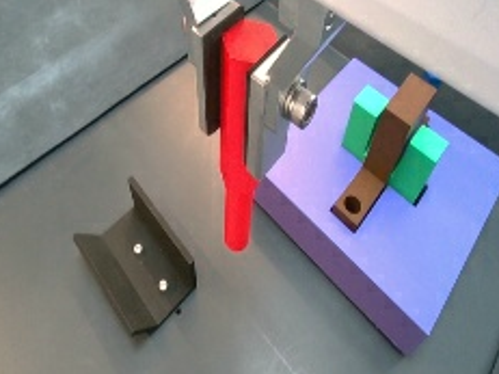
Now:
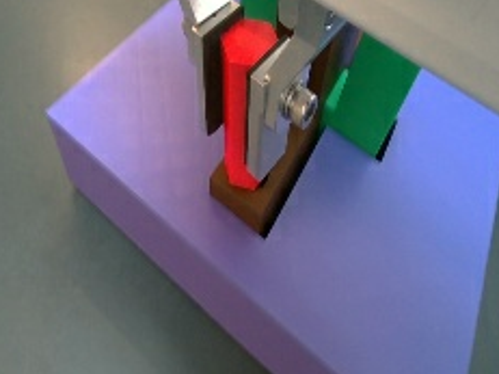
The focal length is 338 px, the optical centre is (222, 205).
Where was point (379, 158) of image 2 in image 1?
[415, 204]
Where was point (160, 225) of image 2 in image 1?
[306, 221]
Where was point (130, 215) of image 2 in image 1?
[288, 215]
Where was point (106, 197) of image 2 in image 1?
[275, 205]
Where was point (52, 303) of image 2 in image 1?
[246, 252]
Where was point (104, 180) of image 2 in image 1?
[278, 197]
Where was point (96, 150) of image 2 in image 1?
[277, 183]
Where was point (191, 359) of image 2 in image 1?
[312, 288]
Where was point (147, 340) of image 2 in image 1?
[291, 275]
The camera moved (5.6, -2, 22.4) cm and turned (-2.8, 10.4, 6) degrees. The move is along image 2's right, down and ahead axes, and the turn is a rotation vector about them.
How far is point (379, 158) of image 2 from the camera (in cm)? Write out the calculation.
Same point in image 1: (415, 204)
Lens distortion: small, but non-square pixels can throw off triangulation
Estimated depth: about 20.1 cm
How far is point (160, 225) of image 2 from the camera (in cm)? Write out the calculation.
Same point in image 1: (306, 221)
Lens distortion: small
Corrected for the turn = (306, 221) rotated by (2.8, -10.4, -6) degrees = (243, 199)
Disparity in x = 243 - 160 = 83 px
Pixels from centre = 243 - 222 = 21 px
Depth = (focal length * move right - pixels from centre * move ahead) / disparity = (338 * 5.6 - 21 * 22.4) / 83 = (1892.8 - 470.4) / 83 = 1422.4 / 83 = 17.1 cm
